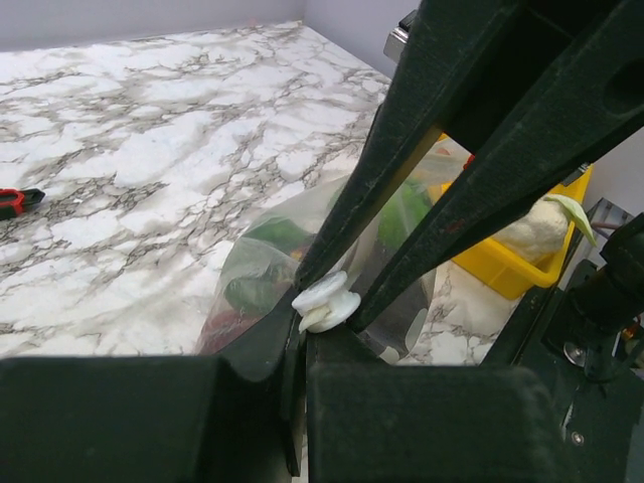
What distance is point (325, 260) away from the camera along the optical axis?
0.103 m

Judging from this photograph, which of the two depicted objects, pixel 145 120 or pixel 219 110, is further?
pixel 219 110

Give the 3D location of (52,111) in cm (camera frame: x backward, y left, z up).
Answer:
(-47.5, 33.2, 16.5)

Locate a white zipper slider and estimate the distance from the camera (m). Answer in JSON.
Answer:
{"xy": [327, 302], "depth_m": 0.105}

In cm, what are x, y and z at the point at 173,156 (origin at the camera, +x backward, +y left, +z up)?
(-48.0, 18.5, 11.0)

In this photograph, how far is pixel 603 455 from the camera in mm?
363

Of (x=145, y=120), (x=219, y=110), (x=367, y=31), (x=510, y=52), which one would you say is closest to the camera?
(x=510, y=52)

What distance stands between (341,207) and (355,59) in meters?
0.835

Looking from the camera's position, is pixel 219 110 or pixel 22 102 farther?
pixel 219 110

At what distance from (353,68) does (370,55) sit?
0.080m

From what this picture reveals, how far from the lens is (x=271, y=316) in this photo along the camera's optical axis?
10.7 cm

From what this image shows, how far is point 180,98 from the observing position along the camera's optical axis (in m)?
0.566

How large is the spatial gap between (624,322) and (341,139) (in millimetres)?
436

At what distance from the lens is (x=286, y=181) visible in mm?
506

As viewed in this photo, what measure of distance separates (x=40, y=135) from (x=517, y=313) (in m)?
0.588

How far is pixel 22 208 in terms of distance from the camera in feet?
1.207

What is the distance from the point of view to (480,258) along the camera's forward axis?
0.455 metres

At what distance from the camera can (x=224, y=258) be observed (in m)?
0.399
